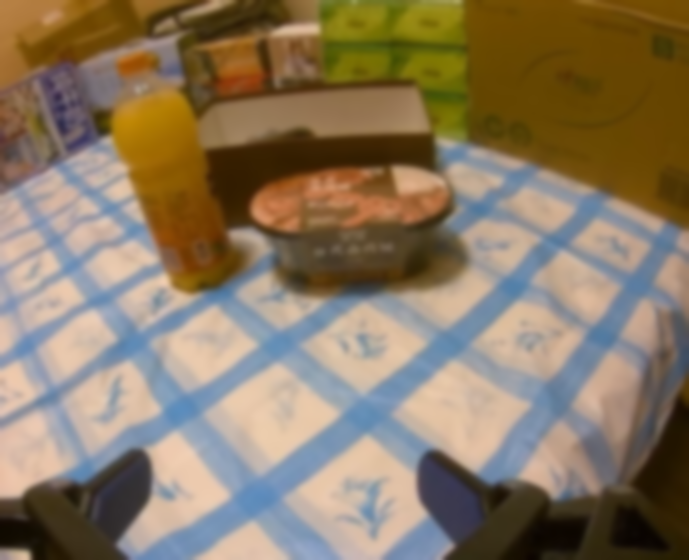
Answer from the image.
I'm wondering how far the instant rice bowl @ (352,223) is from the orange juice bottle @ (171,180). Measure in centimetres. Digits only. 18.7
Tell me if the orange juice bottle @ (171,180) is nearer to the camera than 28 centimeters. No.
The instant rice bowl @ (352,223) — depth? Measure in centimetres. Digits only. 46.3
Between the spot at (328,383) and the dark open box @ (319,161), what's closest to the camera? spot at (328,383)
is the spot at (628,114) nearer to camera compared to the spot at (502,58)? Yes.
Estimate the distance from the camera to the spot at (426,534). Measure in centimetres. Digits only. 29.9
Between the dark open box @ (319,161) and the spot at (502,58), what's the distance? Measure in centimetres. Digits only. 34.7
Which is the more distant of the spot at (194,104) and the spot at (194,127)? spot at (194,104)
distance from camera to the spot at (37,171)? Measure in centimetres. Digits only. 96.6
